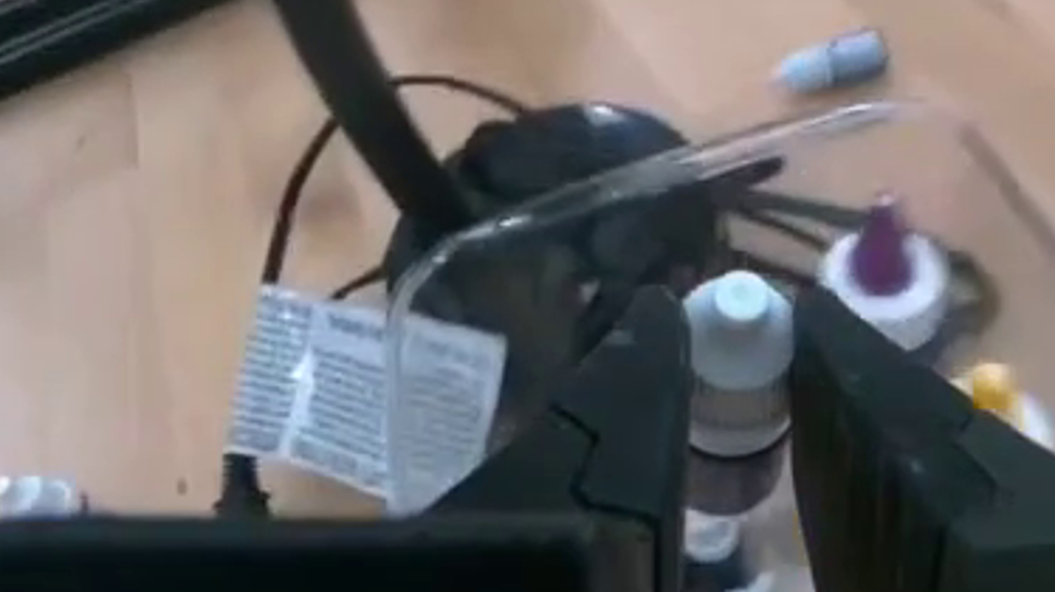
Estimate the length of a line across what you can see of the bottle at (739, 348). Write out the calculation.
True span: about 2.3 cm
Opposite edges: (735, 271), (746, 454)
Span in pixels = sqrt((746 - 735)^2 + (454 - 271)^2) = 183 px
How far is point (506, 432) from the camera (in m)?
0.303
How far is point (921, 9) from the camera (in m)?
0.411
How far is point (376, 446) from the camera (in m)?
0.293
